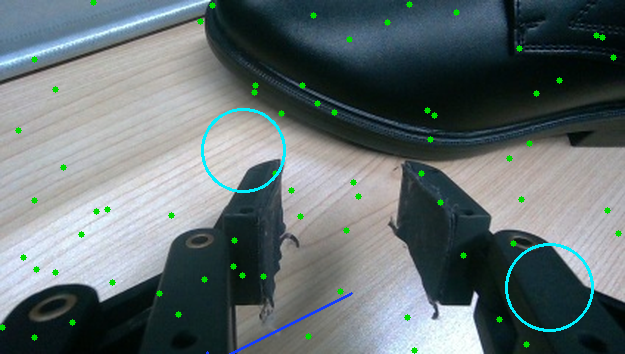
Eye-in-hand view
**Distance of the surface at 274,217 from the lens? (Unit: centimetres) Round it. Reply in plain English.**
Maybe 9cm.

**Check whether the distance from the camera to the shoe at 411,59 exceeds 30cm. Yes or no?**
no

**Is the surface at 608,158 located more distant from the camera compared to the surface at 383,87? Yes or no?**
yes

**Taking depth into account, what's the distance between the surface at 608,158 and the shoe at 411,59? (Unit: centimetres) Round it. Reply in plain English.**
It's about 14cm.

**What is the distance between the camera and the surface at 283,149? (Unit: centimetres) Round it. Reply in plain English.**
Close to 16cm.

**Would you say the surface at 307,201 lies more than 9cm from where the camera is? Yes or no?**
yes

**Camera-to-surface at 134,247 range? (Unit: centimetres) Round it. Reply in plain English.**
It's 13cm away.

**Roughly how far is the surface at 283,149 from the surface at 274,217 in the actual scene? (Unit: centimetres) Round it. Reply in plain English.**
I get 7cm.

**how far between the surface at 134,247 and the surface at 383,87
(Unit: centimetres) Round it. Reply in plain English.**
It's about 12cm.

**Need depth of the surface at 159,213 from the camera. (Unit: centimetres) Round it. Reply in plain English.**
Depth: 14cm.

